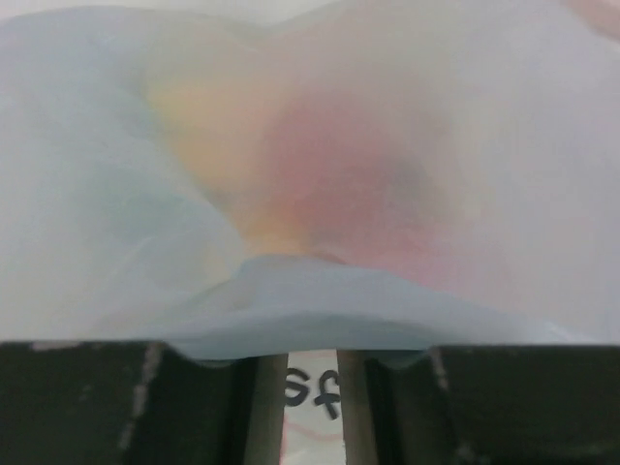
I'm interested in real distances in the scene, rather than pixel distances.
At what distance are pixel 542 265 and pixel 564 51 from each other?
17.2cm

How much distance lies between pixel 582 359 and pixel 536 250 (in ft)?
0.997

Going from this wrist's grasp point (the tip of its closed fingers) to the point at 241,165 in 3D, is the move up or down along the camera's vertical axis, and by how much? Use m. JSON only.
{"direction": "up", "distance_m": 0.065}

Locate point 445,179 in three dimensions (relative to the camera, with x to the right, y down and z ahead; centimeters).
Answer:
(10.6, -3.8, 30.3)

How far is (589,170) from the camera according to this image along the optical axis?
0.311 m

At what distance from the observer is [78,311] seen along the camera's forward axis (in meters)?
0.279

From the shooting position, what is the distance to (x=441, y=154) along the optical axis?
0.995 ft

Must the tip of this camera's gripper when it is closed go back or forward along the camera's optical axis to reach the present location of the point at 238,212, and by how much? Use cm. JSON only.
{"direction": "forward", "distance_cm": 14.8}

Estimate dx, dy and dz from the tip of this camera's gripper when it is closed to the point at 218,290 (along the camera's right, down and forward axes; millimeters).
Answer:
(-68, 30, 139)

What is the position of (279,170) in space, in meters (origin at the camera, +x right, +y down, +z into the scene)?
(-0.024, -0.044, 0.299)

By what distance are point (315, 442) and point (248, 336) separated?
23.7cm

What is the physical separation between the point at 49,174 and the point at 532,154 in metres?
0.371

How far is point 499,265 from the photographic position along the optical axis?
0.298m

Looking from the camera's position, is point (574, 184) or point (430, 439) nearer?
point (430, 439)

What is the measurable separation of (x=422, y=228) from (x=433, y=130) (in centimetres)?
7.7

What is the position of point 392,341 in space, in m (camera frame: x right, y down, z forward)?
(0.018, 0.025, 0.086)

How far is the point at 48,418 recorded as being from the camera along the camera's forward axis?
0.032 m

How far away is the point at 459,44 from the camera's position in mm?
305

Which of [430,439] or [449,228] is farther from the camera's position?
[449,228]

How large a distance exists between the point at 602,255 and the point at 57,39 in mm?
438

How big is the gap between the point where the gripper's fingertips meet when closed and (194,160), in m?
0.180

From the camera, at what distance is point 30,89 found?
11.02 inches

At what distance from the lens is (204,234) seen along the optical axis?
0.965 feet

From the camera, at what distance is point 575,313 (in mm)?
286
